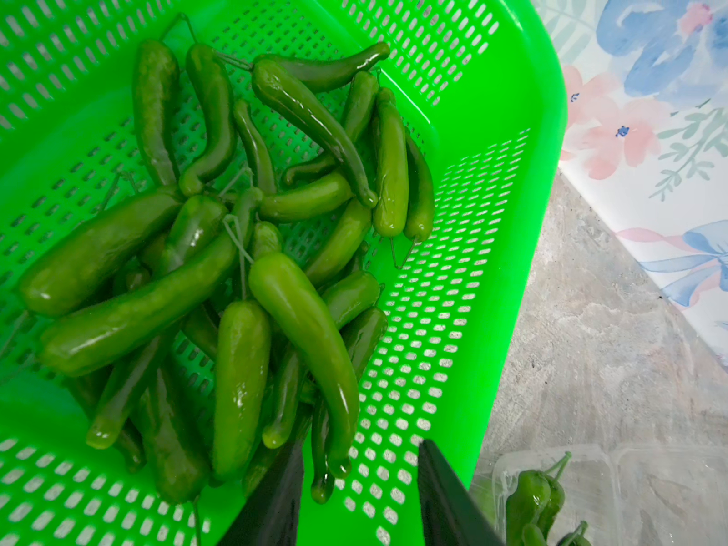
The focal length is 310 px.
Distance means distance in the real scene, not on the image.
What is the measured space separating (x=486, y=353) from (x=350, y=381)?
6.3 centimetres

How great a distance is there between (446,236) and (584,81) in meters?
0.274

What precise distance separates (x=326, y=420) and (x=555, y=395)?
260 millimetres

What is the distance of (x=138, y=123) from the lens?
15.9 centimetres

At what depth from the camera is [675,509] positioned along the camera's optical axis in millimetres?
354

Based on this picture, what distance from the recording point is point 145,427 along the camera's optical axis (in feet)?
0.440

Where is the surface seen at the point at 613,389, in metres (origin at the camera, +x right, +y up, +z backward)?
(0.280, -0.123, -0.344)

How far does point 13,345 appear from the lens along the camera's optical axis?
135 millimetres

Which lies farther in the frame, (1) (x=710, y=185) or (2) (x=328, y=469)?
(1) (x=710, y=185)

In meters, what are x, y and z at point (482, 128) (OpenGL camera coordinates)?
(0.094, 0.108, -0.246)

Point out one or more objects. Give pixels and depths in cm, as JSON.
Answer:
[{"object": "basket", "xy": [498, 235], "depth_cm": 17.3}]

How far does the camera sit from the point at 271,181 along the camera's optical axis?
6.87 inches

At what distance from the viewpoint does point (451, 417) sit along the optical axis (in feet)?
0.427

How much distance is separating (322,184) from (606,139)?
369 millimetres

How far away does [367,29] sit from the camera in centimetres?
24.4

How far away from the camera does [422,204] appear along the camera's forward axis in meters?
0.221

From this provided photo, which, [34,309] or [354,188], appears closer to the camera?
[34,309]

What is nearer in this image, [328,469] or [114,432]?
[114,432]
